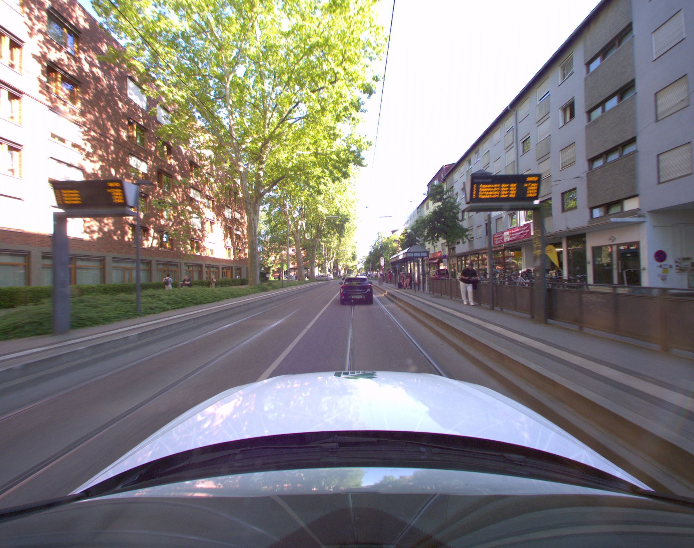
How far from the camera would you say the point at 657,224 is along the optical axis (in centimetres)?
1218

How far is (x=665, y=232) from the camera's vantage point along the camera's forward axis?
12137mm

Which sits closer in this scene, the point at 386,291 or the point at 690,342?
the point at 690,342

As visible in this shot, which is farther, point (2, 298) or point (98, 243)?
point (98, 243)

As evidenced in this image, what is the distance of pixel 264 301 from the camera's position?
1414 centimetres

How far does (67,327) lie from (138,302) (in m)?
3.42

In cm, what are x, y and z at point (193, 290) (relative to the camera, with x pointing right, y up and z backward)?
(-775, -87, -1269)

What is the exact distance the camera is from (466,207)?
6.25 metres

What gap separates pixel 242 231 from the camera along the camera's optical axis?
4468cm

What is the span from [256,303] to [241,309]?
5.89 ft

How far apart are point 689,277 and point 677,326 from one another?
45.4 ft

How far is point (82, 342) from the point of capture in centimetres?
517

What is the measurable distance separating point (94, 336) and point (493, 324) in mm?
8809

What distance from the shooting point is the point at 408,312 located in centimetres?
960

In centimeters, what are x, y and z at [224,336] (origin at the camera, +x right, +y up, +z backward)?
(-331, -165, -676)

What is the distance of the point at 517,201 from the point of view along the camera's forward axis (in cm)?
614

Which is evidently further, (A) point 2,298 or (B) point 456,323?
(A) point 2,298

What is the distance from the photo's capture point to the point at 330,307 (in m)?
12.0

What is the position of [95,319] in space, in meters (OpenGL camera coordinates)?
(-7.16, -1.30, -7.27)

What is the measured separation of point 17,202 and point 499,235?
32331 millimetres

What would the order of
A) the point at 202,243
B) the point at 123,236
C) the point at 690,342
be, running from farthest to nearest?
the point at 202,243 > the point at 123,236 > the point at 690,342

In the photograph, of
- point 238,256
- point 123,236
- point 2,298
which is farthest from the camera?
point 238,256

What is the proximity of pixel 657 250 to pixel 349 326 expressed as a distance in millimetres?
15311
